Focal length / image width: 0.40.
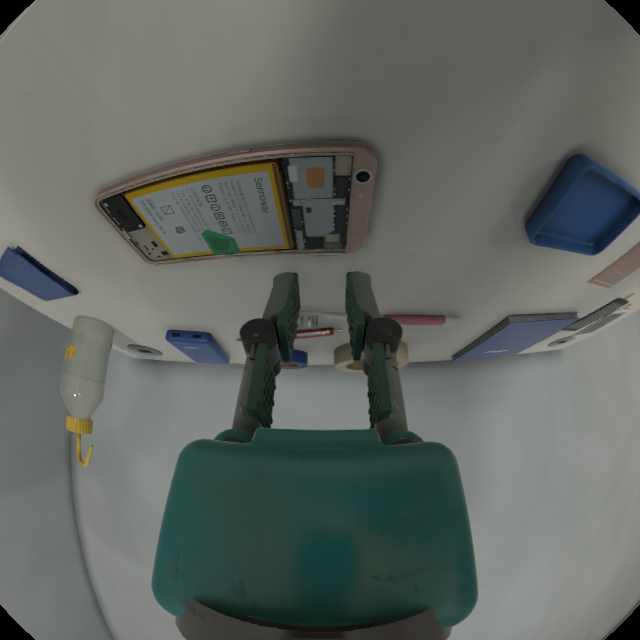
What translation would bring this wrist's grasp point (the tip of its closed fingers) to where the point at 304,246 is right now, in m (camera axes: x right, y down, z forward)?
(-0.010, -0.036, 0.012)

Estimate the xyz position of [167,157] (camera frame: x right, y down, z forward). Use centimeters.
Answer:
(-6.9, -7.4, 8.7)

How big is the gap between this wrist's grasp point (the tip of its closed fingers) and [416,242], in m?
0.074

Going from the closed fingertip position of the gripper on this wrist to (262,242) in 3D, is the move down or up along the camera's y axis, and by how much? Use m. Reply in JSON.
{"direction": "up", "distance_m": 0.037}

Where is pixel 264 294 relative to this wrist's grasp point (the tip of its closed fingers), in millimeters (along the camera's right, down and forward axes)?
(-49, -14, 82)

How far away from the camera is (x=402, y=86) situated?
0.204ft

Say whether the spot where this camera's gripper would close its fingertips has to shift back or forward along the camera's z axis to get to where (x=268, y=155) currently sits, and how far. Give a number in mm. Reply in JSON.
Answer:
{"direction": "back", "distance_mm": 49}

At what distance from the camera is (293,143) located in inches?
3.49

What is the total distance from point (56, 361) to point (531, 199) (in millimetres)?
899

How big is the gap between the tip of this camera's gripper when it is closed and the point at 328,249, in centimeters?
3.7

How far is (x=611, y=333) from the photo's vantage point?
480 mm

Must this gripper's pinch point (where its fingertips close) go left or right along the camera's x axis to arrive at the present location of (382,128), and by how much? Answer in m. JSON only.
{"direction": "right", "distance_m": 0.024}

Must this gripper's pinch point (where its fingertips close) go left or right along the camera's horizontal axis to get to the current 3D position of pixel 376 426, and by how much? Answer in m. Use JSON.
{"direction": "right", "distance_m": 0.018}

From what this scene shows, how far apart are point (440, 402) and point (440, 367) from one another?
2.85 inches

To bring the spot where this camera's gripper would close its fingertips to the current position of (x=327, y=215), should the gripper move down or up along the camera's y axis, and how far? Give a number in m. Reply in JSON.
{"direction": "up", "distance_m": 0.045}

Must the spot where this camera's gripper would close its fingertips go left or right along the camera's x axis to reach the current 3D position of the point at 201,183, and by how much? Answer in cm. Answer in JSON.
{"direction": "left", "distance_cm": 5.5}

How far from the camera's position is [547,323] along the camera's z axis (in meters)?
0.255

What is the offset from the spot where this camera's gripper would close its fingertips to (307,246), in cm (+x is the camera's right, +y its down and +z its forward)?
(-0.8, -3.5, 1.1)

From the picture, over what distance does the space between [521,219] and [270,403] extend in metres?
0.174

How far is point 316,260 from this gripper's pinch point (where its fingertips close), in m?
0.048
